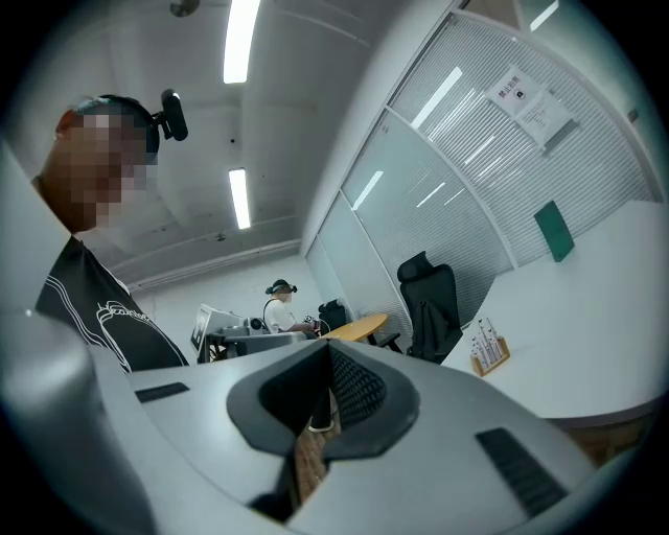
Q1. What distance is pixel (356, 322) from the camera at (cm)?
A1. 206.1

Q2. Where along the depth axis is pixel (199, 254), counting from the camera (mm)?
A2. 3306

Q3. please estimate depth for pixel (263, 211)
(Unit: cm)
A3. 346.9

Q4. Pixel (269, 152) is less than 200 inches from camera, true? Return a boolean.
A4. true

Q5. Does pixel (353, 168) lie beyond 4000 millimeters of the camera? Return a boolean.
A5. false

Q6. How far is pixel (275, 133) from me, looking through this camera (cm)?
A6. 201.3

